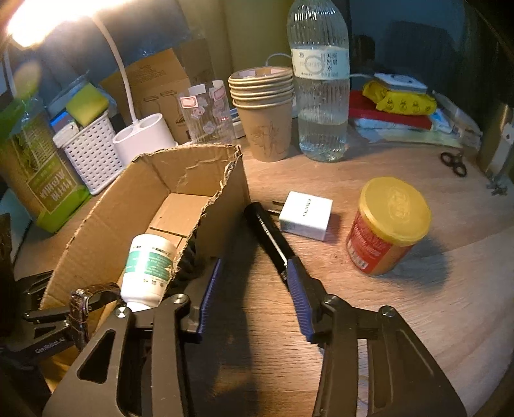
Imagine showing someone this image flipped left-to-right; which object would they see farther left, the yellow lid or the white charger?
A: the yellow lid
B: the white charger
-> A
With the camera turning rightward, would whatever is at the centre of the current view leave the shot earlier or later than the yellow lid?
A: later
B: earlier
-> B
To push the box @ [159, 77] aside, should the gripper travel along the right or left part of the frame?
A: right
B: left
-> B
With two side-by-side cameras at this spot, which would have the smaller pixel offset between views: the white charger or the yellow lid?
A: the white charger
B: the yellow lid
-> A
